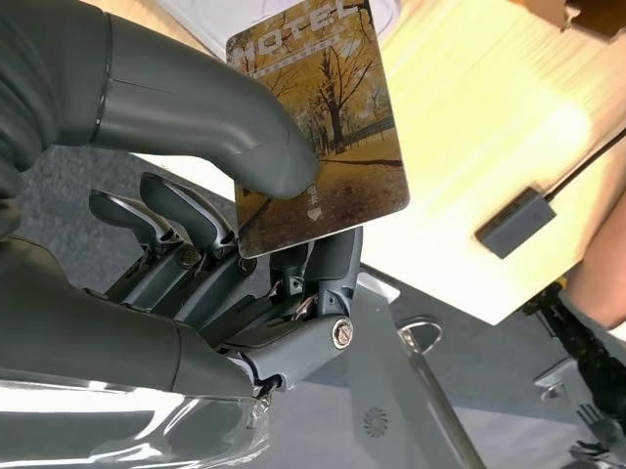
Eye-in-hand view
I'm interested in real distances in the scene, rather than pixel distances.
From the spot at pixel (445,38), how far is the spot at pixel (528,191)? A rough figure will do.
About 19 cm

Let me know the depth of the spot at pixel (468,45). A rough figure will do.
About 28 cm

how far away is the spot at pixel (563,313) from the camera in this shot
A rough figure will do.
About 199 cm

